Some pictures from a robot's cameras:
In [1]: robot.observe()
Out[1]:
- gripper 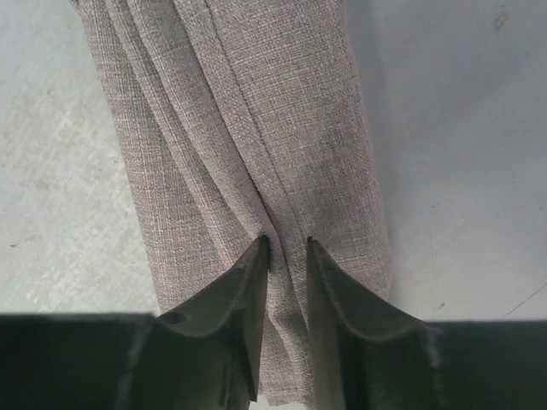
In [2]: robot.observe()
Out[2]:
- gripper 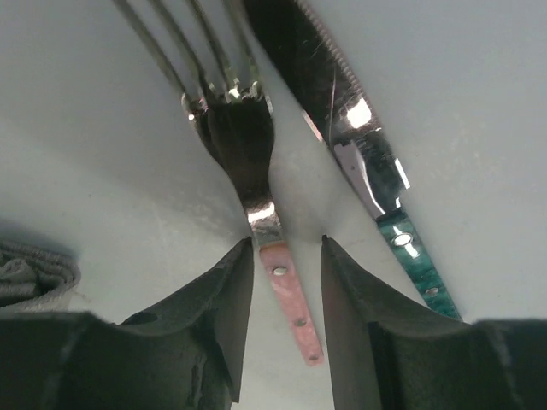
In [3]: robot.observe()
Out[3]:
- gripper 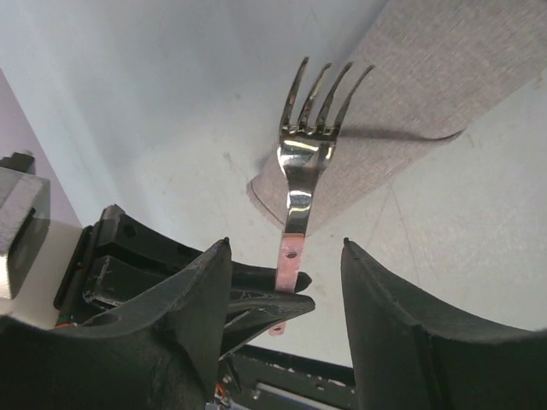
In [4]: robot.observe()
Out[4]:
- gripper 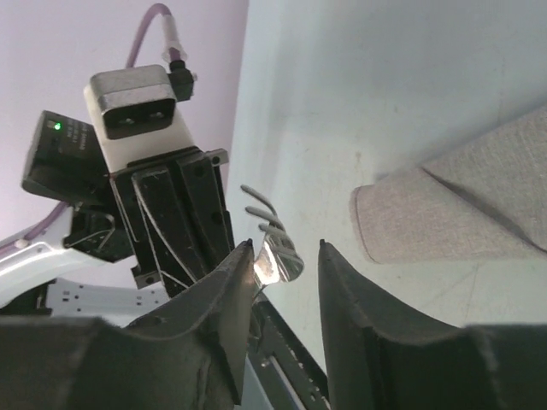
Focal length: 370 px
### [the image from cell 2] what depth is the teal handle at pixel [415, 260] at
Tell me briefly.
Maybe 6.3in.

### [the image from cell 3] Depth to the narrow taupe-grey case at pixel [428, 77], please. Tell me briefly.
8.7in.

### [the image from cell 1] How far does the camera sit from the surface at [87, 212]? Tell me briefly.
Close to 6.6in.

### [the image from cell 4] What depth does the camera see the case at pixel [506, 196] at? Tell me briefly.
8.9in from the camera.

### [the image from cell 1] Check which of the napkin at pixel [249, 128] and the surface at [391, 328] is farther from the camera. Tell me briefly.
The napkin at pixel [249, 128], I'd say.

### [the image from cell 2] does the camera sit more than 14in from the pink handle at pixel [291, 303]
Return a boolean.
False

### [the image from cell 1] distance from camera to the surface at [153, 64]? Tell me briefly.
Somewhere near 5.0in.

